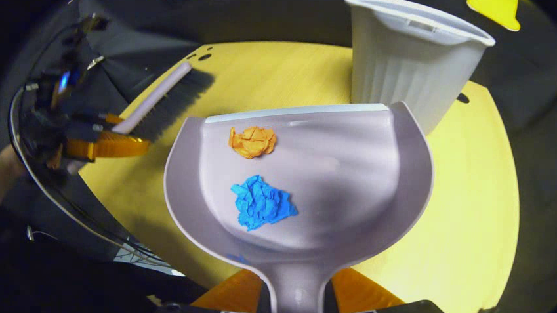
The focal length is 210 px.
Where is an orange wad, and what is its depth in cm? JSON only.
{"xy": [252, 141], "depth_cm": 17.3}
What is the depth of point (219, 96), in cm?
49.9
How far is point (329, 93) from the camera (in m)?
0.452
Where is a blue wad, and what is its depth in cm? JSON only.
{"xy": [261, 203], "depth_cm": 15.6}
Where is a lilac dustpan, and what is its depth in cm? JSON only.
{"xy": [332, 190], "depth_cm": 15.8}
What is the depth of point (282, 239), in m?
0.145
